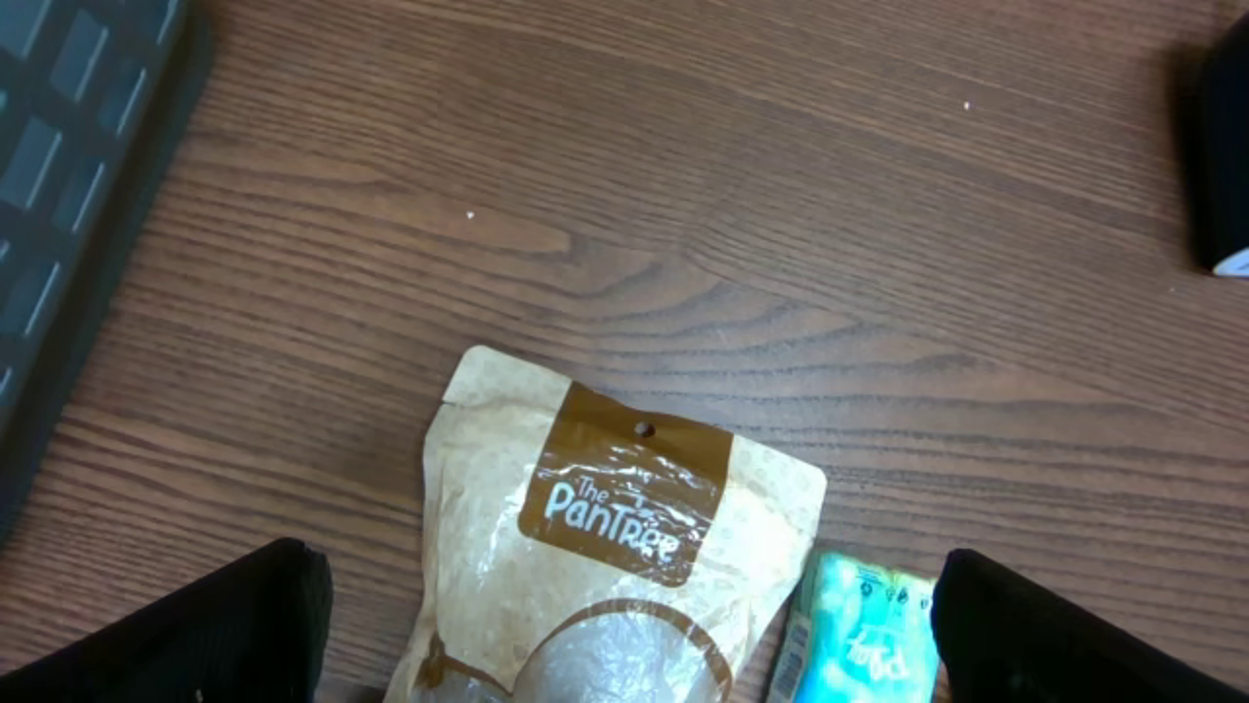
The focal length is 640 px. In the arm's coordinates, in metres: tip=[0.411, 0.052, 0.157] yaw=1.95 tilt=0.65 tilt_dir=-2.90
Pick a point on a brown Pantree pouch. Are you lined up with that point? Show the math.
Brown Pantree pouch: pixel (621, 520)
Going straight down, the gripper lands at: (584, 515)
Offset right in the image ≈ 0.013 m
Offset up in the image ≈ -0.002 m
Image right, in the arm's axes = (cos(yaw), sin(yaw)) = (cos(1.95), sin(1.95)) = (-0.370, 0.929)
Image up, in the arm's axes = (-sin(yaw), cos(yaw)) = (-0.929, -0.370)
Move = offset right × image right + offset up × image up = 0.013 × (-0.370, 0.929) + (-0.002) × (-0.929, -0.370) = (-0.003, 0.013) m
New position = tip + move = (0.411, 0.052) + (-0.003, 0.013) = (0.408, 0.065) m
Distance to move = √((-0.003)² + 0.013²) = 0.013 m
Lined up (within 0.02 m)? 0.013 < 0.02, so yes
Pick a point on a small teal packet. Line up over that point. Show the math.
Small teal packet: pixel (861, 657)
Going straight down, the gripper lands at: (584, 515)
Offset right in the image ≈ 0.102 m
Offset up in the image ≈ -0.050 m
Image right, in the arm's axes = (cos(yaw), sin(yaw)) = (cos(1.95), sin(1.95)) = (-0.370, 0.929)
Image up, in the arm's axes = (-sin(yaw), cos(yaw)) = (-0.929, -0.370)
Move = offset right × image right + offset up × image up = 0.102 × (-0.370, 0.929) + (-0.050) × (-0.929, -0.370) = (0.009, 0.113) m
New position = tip + move = (0.411, 0.052) + (0.009, 0.113) = (0.420, 0.165) m
Distance to move = √(0.009² + 0.113²) = 0.113 m
Lined up before the move (within 0.02 m)? 0.113 ≥ 0.02, so no
